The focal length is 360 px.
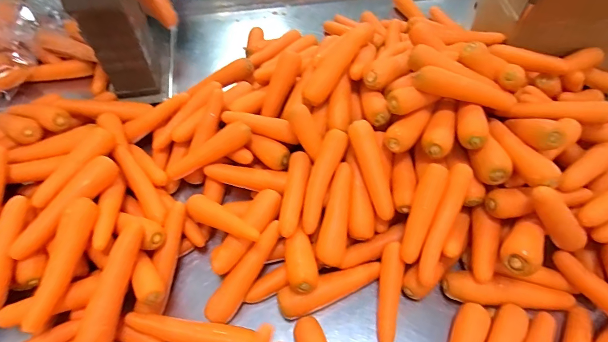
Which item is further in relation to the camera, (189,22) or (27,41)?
(189,22)

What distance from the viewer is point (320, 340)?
505 mm

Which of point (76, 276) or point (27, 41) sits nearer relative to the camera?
point (76, 276)

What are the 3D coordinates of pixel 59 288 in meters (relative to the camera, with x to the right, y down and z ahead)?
(-0.334, 0.160, 0.484)

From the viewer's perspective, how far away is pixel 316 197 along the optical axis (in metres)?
0.56

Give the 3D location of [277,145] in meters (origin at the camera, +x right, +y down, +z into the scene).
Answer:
(-0.051, -0.047, 0.667)

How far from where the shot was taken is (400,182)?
58.1 centimetres

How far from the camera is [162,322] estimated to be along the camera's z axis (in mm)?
496

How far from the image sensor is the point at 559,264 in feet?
1.82

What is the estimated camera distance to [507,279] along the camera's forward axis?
53.0 cm

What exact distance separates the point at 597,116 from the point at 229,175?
24.21 inches

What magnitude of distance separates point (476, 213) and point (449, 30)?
40.3 cm

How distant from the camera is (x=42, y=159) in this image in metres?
0.61

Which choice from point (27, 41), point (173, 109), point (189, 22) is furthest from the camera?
point (189, 22)

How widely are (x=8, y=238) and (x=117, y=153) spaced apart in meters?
0.19

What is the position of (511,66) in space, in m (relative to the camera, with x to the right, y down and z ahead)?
(0.332, -0.167, 0.569)

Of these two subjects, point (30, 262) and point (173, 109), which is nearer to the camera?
point (30, 262)

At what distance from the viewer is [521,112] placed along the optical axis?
0.63m

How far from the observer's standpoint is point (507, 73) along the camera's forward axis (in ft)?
1.88

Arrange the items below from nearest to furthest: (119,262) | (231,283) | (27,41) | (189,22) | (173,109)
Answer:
(119,262) < (231,283) < (173,109) < (27,41) < (189,22)

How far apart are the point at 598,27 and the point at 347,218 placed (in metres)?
0.77

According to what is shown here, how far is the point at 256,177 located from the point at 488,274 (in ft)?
1.28

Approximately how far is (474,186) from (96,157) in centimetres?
60.1
